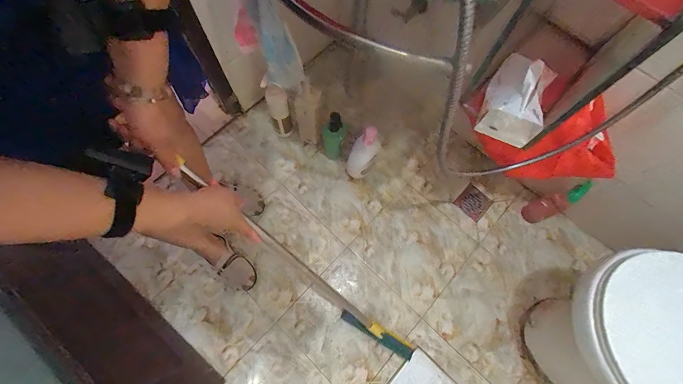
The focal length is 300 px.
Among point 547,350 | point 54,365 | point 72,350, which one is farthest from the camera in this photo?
point 547,350

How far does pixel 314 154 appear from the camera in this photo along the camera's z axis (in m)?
1.03

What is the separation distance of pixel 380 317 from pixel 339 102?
2.394 ft

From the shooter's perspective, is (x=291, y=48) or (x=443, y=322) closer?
(x=291, y=48)

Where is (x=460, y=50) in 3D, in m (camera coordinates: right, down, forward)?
(0.127, -0.151, 0.326)

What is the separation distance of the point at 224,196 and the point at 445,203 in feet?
2.53

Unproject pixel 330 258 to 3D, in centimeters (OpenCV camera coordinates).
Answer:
(-3.4, 20.4, 93.8)

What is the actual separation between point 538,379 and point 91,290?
3.919 feet

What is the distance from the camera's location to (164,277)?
905mm

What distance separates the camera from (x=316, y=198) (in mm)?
995

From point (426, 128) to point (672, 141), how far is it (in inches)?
23.04

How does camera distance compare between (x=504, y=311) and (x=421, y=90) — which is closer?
(x=504, y=311)

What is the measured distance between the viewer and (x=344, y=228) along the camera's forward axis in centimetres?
97.3

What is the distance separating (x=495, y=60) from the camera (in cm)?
48.9

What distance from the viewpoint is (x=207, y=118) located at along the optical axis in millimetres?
1067

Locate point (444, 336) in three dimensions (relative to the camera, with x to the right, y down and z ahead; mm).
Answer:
(297, 417, 880)

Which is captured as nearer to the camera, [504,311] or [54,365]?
[54,365]

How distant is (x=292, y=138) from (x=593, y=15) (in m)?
0.80

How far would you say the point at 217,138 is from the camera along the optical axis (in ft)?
3.44

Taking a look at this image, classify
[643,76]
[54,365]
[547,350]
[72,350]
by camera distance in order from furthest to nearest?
1. [547,350]
2. [643,76]
3. [72,350]
4. [54,365]

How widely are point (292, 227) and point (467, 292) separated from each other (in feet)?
1.87

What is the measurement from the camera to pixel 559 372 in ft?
2.73

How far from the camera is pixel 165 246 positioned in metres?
0.93
